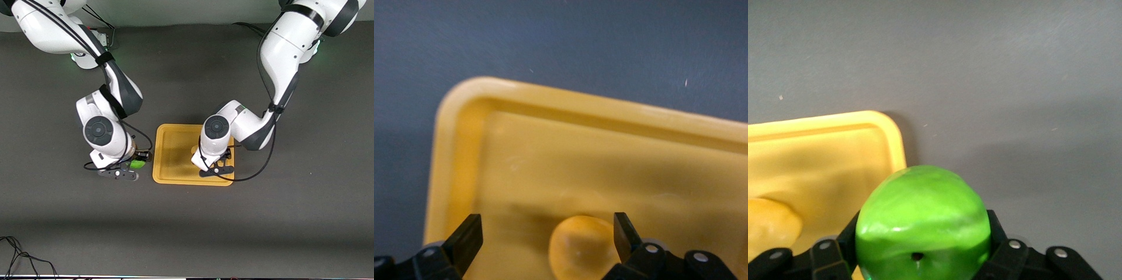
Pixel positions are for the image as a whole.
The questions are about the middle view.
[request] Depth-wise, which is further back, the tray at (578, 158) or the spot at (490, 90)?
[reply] tray at (578, 158)
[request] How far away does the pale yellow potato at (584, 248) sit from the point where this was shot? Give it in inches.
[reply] 7.7
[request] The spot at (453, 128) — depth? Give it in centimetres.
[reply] 16.8
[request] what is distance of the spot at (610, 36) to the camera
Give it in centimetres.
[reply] 18.6
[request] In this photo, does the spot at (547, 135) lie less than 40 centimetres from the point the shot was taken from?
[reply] Yes
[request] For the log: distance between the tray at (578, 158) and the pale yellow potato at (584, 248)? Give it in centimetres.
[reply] 7.8
